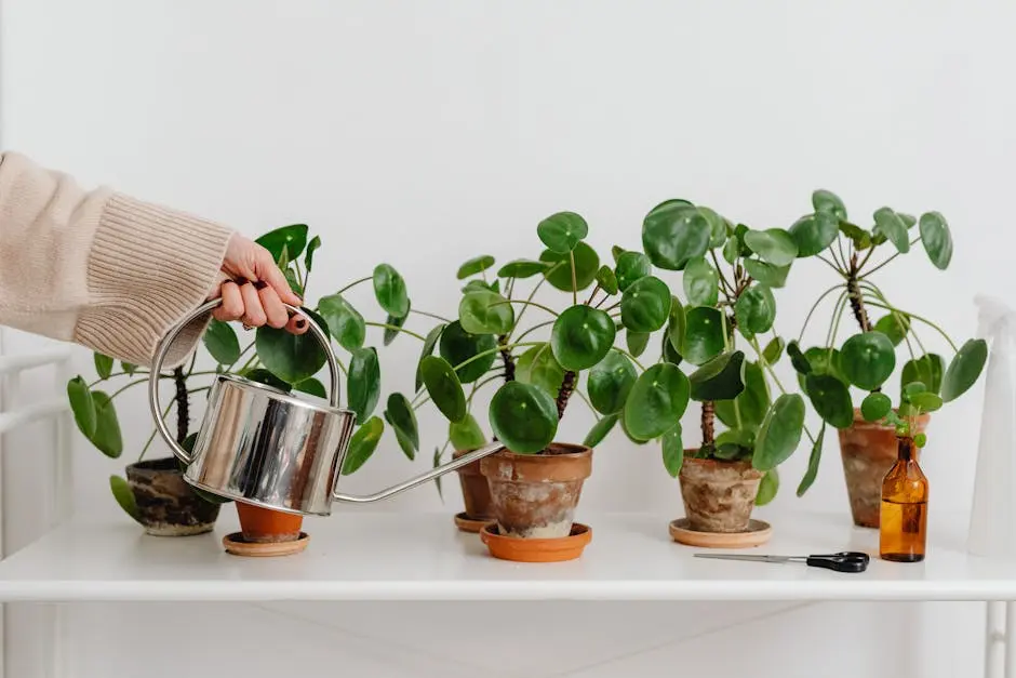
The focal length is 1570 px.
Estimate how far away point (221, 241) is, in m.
1.627
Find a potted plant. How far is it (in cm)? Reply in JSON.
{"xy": [255, 363], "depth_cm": 200.5}
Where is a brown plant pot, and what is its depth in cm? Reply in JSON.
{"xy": [869, 464], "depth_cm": 198.1}
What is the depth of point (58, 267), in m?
1.616
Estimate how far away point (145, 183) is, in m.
2.126
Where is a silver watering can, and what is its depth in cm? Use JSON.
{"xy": [275, 439], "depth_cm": 159.2}
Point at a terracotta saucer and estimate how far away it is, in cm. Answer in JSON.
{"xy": [536, 545], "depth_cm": 181.0}
